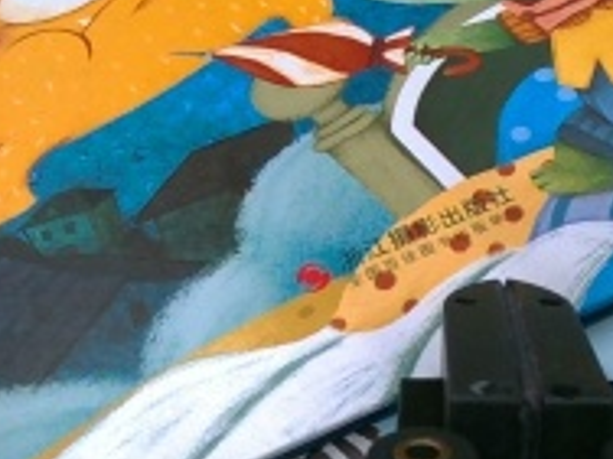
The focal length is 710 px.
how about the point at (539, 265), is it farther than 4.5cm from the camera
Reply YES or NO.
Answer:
YES.
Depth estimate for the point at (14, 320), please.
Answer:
10.8cm.
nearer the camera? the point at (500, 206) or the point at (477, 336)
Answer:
The point at (477, 336).
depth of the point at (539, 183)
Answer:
10.5cm.
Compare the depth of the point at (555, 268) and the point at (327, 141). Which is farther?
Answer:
The point at (327, 141).
